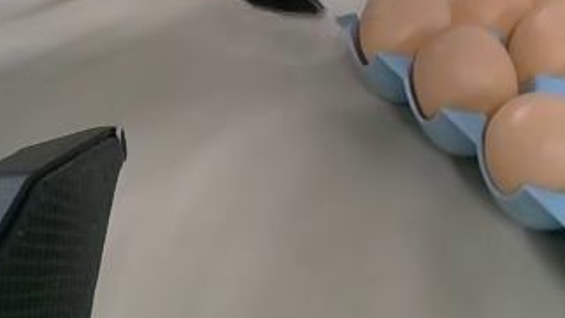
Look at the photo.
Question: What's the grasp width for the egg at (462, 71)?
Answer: 41 millimetres wide.

